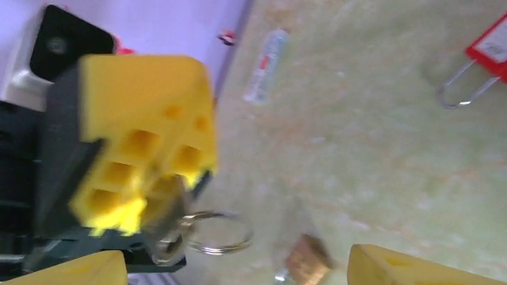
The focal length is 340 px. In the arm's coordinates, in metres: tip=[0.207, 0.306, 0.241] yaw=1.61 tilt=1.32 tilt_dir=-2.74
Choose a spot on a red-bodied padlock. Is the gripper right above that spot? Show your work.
Red-bodied padlock: pixel (490, 52)
Spot straight below the gripper: below the image
Error right in the image ≈ 0.064 m
Error up in the image ≈ 0.181 m
Image right, in the arm's axes = (cos(yaw), sin(yaw)) = (cos(1.61), sin(1.61)) = (-0.039, 0.999)
Image up, in the arm's axes = (-sin(yaw), cos(yaw)) = (-0.999, -0.039)
Move = error right × image right + error up × image up = 0.064 × (-0.039, 0.999) + 0.181 × (-0.999, -0.039) = (-0.183, 0.057) m
New position = tip + move = (0.207, 0.306) + (-0.183, 0.057) = (0.024, 0.363) m
Length of the move = √((-0.183)² + 0.057²) = 0.192 m
Lined up (within 0.02 m)? 0.192 ≥ 0.02, so no
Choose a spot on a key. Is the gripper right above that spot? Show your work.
Key: pixel (167, 227)
Spot straight below the gripper: below the image
Error right in the image ≈ -0.034 m
Error up in the image ≈ 0.022 m
Image right, in the arm's axes = (cos(yaw), sin(yaw)) = (cos(1.61), sin(1.61)) = (-0.039, 0.999)
Image up, in the arm's axes = (-sin(yaw), cos(yaw)) = (-0.999, -0.039)
Move = error right × image right + error up × image up = -0.034 × (-0.039, 0.999) + 0.022 × (-0.999, -0.039) = (-0.021, -0.035) m
New position = tip + move = (0.207, 0.306) + (-0.021, -0.035) = (0.186, 0.271) m
Length of the move = √((-0.021)² + (-0.035)²) = 0.041 m
Lined up (within 0.02 m)? 0.041 ≥ 0.02, so no
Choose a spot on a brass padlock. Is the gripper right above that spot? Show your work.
Brass padlock: pixel (305, 266)
Spot straight below the gripper: below the image
Error right in the image ≈ -0.162 m
Error up in the image ≈ 0.083 m
Image right, in the arm's axes = (cos(yaw), sin(yaw)) = (cos(1.61), sin(1.61)) = (-0.039, 0.999)
Image up, in the arm's axes = (-sin(yaw), cos(yaw)) = (-0.999, -0.039)
Move = error right × image right + error up × image up = -0.162 × (-0.039, 0.999) + 0.083 × (-0.999, -0.039) = (-0.077, -0.165) m
New position = tip + move = (0.207, 0.306) + (-0.077, -0.165) = (0.130, 0.141) m
Length of the move = √((-0.077)² + (-0.165)²) = 0.182 m
Lined up (within 0.02 m)? 0.182 ≥ 0.02, so no
